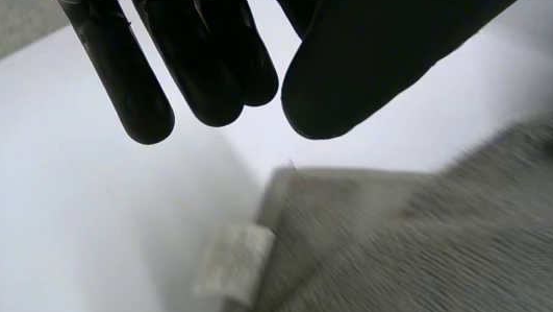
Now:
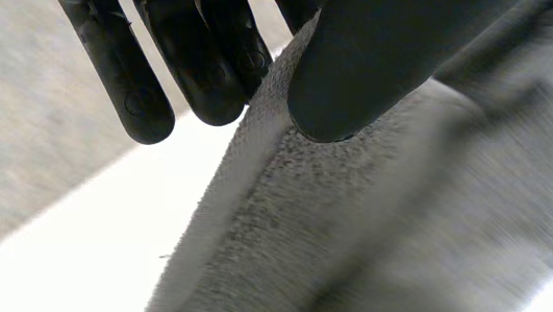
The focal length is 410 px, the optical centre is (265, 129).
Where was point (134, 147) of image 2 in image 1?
hidden
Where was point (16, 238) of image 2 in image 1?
out of view
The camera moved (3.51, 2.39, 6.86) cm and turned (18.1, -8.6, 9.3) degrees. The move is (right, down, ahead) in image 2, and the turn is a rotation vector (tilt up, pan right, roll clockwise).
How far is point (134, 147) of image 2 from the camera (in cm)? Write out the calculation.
In image 1: hidden, so can't triangulate
Depth: about 61.2 cm
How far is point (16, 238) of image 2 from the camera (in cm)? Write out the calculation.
In image 1: out of view, so can't triangulate
Depth: about 53.9 cm
